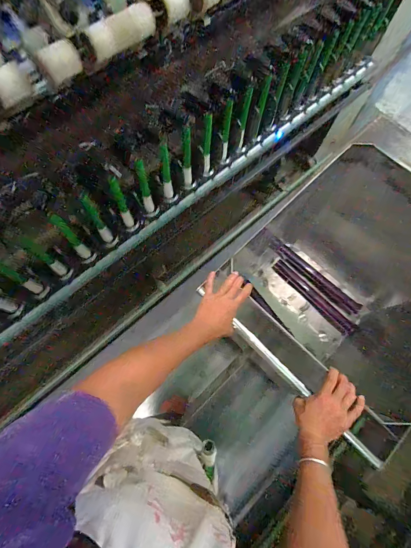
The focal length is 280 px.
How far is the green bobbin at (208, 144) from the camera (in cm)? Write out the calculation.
Edge pixels: (209, 113), (205, 176)
Physical span ≈ 17.3 cm
Span in the image = √((209 − 205)² + (176 − 113)²) = 63 px
Depth = focal length × physical span / span in the image = 280 × 17.3 / 63 = 76.9 cm
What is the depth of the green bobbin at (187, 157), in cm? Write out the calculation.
Edge pixels: (186, 125), (187, 189)
Physical span ≈ 17.1 cm
Span in the image = √((187 − 186)² + (189 − 125)²) = 64 px
Depth = focal length × physical span / span in the image = 280 × 17.1 / 64 = 74.8 cm
